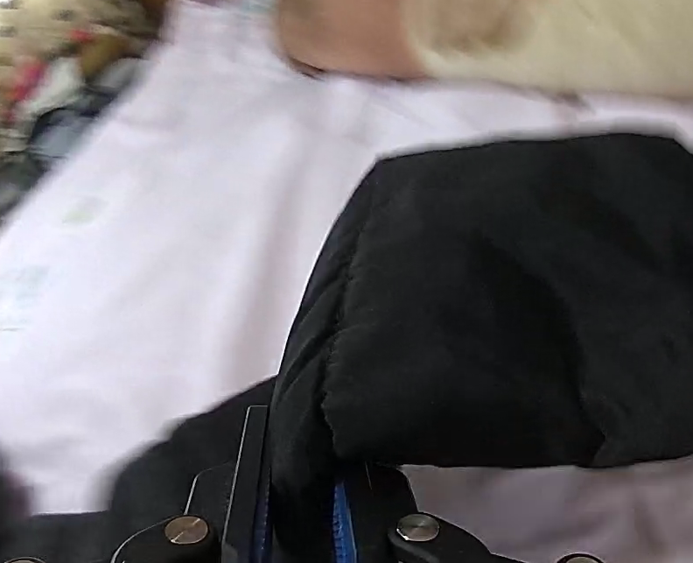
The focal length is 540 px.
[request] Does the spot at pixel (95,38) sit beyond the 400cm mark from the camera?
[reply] no
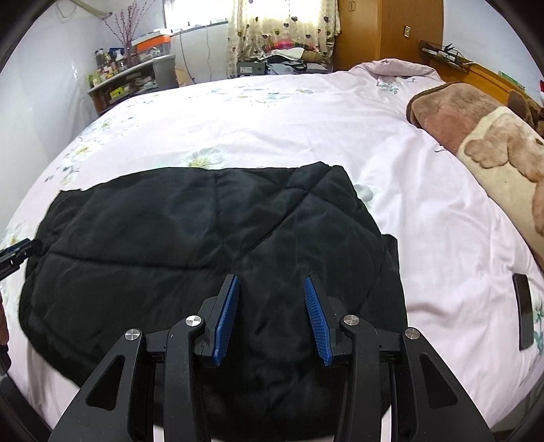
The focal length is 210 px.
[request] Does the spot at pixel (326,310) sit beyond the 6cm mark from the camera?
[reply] yes
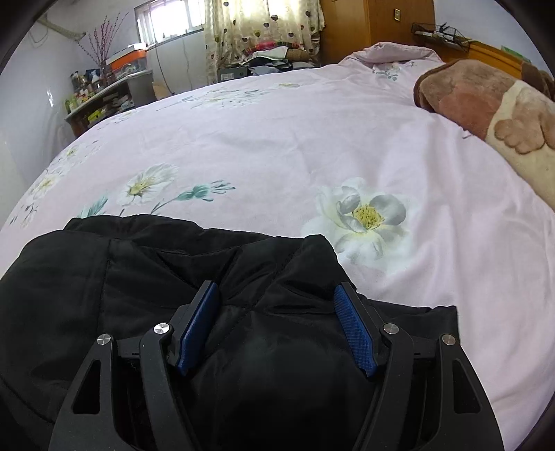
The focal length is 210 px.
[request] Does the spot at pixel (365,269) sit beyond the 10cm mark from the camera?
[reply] yes
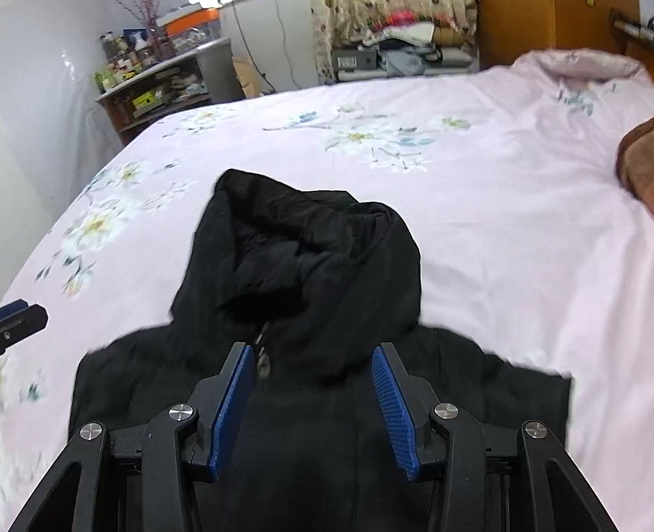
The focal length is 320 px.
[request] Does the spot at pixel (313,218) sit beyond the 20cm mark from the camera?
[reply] yes
